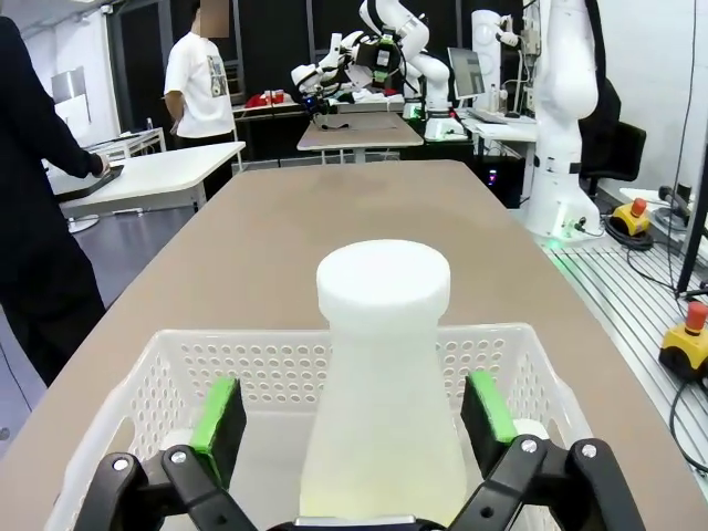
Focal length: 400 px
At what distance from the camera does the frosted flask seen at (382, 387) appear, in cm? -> 15 cm
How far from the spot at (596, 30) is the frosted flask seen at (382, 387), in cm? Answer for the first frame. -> 85 cm
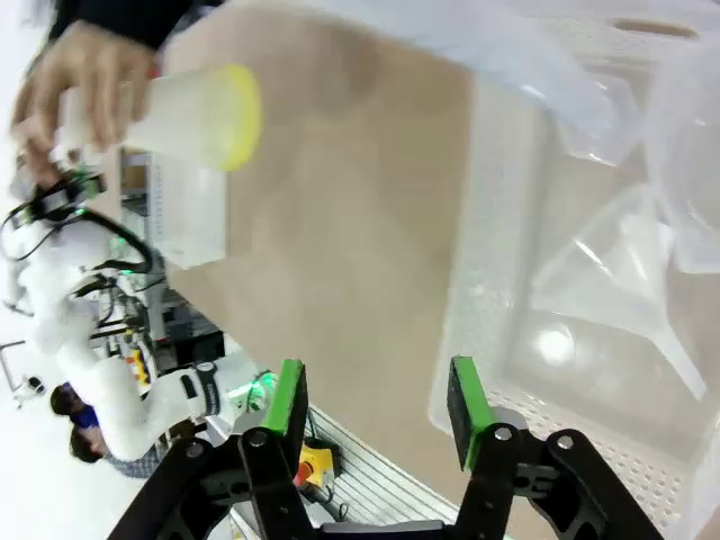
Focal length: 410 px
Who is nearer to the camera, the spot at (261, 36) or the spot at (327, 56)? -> the spot at (327, 56)
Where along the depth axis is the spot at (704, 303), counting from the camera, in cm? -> 20 cm
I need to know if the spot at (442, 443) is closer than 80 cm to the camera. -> yes
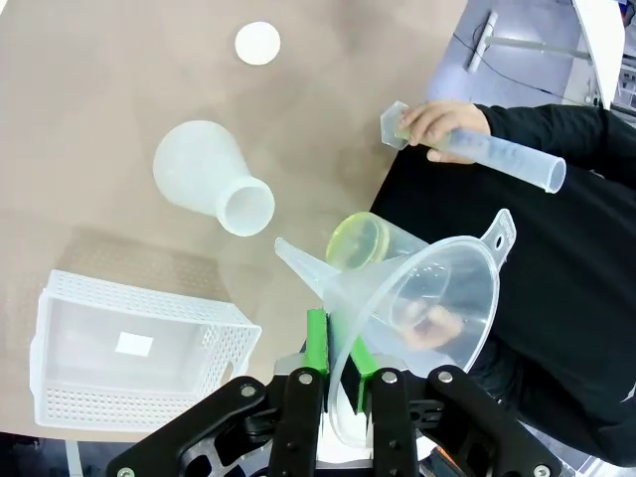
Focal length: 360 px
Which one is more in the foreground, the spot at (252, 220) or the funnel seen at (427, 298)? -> the funnel seen at (427, 298)
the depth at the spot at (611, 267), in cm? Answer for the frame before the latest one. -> 25 cm
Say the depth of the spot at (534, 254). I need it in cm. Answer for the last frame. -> 46 cm
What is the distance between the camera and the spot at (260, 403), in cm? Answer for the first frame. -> 30 cm
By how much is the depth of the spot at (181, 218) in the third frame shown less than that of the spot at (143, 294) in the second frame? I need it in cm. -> 133 cm
